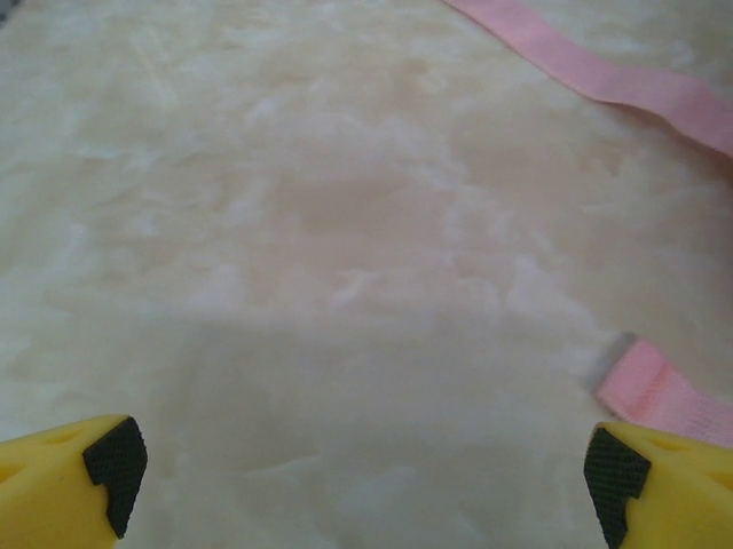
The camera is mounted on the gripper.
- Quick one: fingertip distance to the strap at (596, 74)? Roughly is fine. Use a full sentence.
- The strap at (596, 74) lies roughly 20 centimetres from the fingertips.
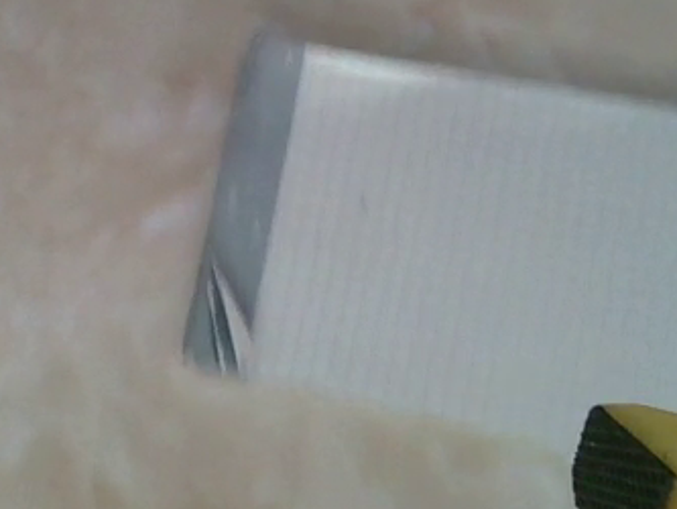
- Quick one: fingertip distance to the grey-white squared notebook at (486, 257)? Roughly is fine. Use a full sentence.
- The grey-white squared notebook at (486, 257) lies roughly 14 centimetres from the fingertips.
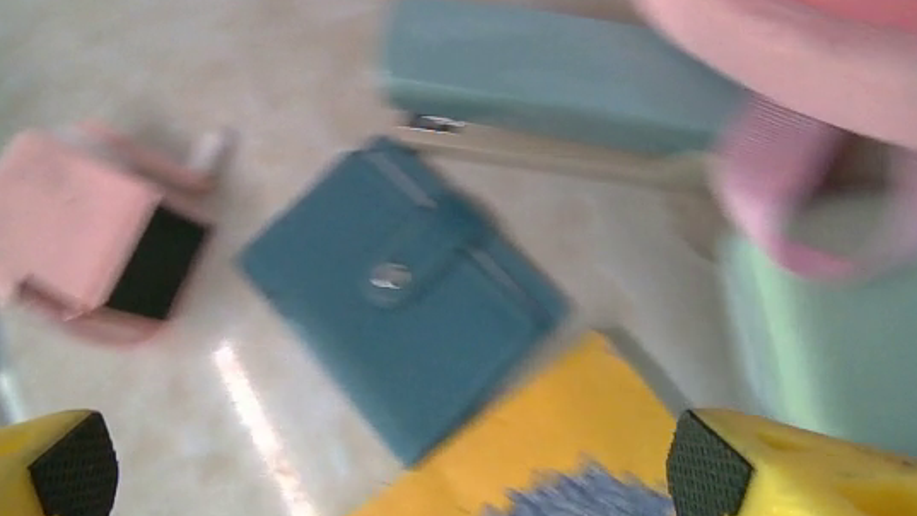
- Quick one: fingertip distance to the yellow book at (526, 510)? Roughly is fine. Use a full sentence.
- The yellow book at (526, 510) lies roughly 15 centimetres from the fingertips.
